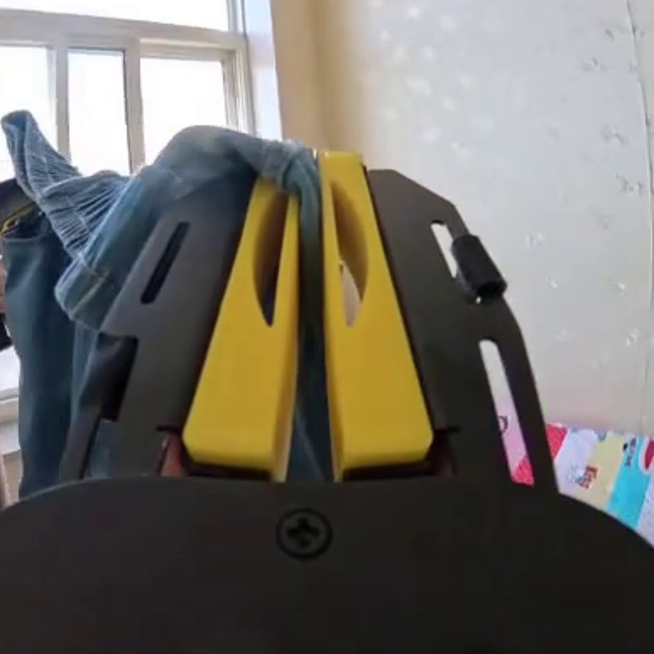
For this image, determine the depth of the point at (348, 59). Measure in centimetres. The range from the camera to the point at (348, 59) is 171.3 cm.
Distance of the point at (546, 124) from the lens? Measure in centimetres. The point at (546, 124) is at a depth of 131.6 cm.
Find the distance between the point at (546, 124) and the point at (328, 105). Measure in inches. The distance from the point at (546, 124) to the point at (328, 105) is 37.8 in.
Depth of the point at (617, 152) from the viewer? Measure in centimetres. Along the camera's viewing axis, the point at (617, 152) is 120.9 cm out.
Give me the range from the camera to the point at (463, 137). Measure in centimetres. The estimated depth of the point at (463, 137) from the camera is 152.7 cm.
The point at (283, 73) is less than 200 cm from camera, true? yep
